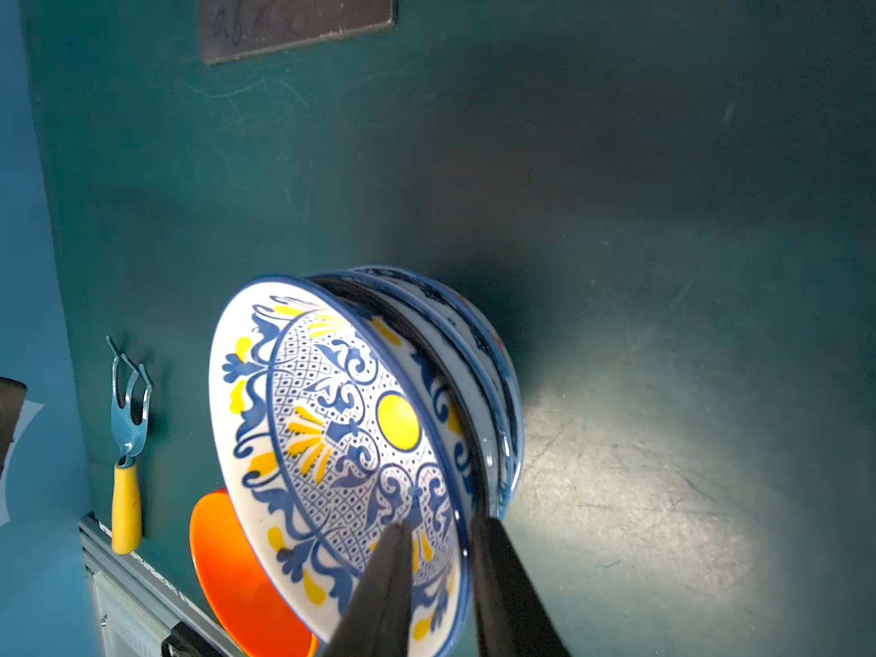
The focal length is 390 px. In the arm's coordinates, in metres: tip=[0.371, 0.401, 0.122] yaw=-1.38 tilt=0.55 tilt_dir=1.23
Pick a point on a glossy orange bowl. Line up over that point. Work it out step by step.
Glossy orange bowl: pixel (260, 623)
Where the gripper would land: (450, 557)
Gap right in the image ≈ -0.171 m
Gap up in the image ≈ -0.164 m
Image right, in the arm's axes = (cos(yaw), sin(yaw)) = (cos(-1.38), sin(-1.38)) = (0.190, -0.982)
Image up, in the arm's axes = (-sin(yaw), cos(yaw)) = (0.982, 0.190)
Move = gap right * image right + gap up * image up = -0.171 * (0.190, -0.982) + (-0.164) * (0.982, 0.190) = (-0.194, 0.137) m
New position = tip + move = (0.371, 0.401) + (-0.194, 0.137) = (0.177, 0.538) m
Distance to move = sqrt((-0.194)^2 + 0.137^2) = 0.237 m
Already lined up (within 0.02 m)? 0.237 >= 0.02, so no
